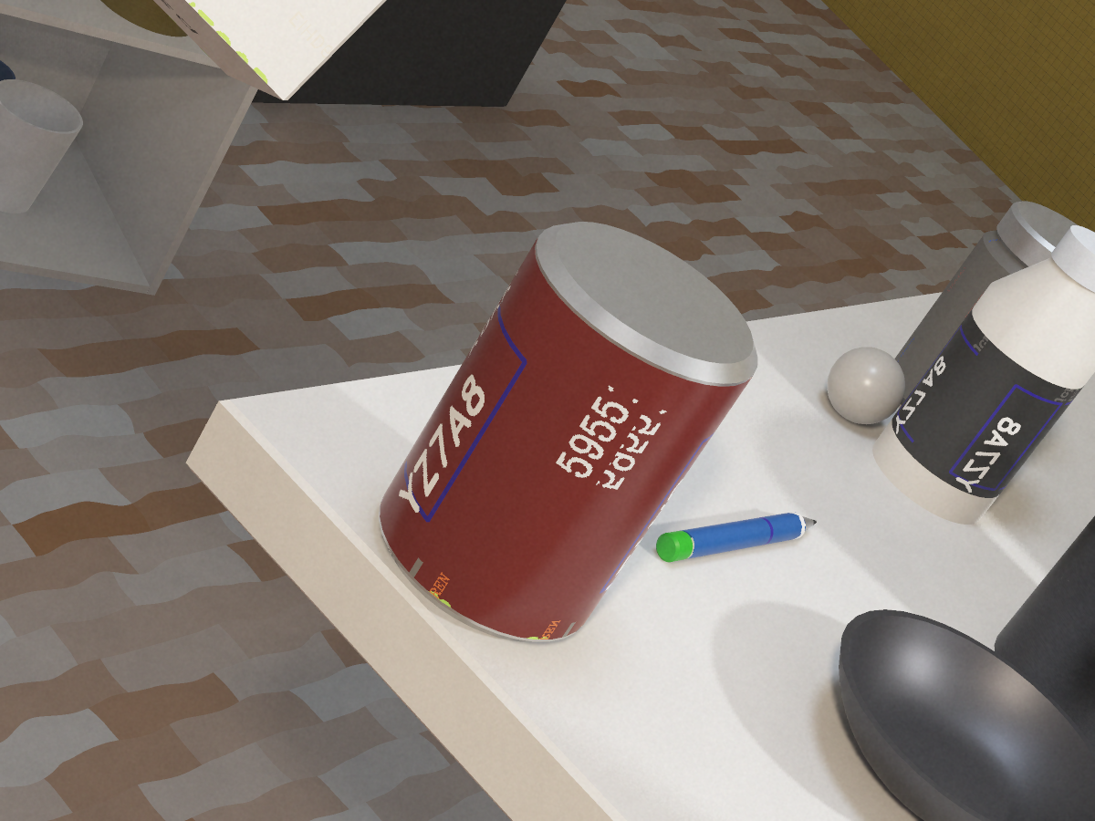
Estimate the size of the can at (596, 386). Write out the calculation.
Physical span ≈ 12.7 cm
Edge pixels: (457, 619), (675, 256)
Span in pixels = √((675 − 457)² + (619 − 256)²) = 423 px
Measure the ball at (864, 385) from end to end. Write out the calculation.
Physical span ≈ 3.2 cm
Edge pixels: (827, 385), (904, 385)
Span in pixels = 904 − 827 = 77 px
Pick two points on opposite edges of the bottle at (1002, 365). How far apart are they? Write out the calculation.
Physical span ≈ 5.4 cm
Edge pixels: (956, 331), (1063, 411)
Span in pixels = √((1063 − 956)² + (411 − 331)²) = 134 px
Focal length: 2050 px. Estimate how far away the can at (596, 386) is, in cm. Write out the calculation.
Depth = focal length × physical span / span in pixels = 2050 × 12.7 / 423 = 61.5 cm
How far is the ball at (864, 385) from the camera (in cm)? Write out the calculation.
Depth = focal length × physical span / span in pixels = 2050 × 3.2 / 77 = 85.2 cm
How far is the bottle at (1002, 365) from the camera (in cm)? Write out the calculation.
Depth = focal length × physical span / span in pixels = 2050 × 5.4 / 134 = 82.6 cm
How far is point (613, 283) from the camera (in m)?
0.582
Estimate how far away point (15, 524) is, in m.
1.672
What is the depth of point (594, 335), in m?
0.563
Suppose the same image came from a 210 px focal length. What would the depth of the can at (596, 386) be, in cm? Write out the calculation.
Depth = focal length × physical span / span in pixels = 210 × 12.7 / 423 = 6.3 cm
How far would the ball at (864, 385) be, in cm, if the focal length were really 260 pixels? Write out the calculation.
Depth = focal length × physical span / span in pixels = 260 × 3.2 / 77 = 10.8 cm
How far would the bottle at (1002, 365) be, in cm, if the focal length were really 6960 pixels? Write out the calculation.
Depth = focal length × physical span / span in pixels = 6960 × 5.4 / 134 = 280.5 cm
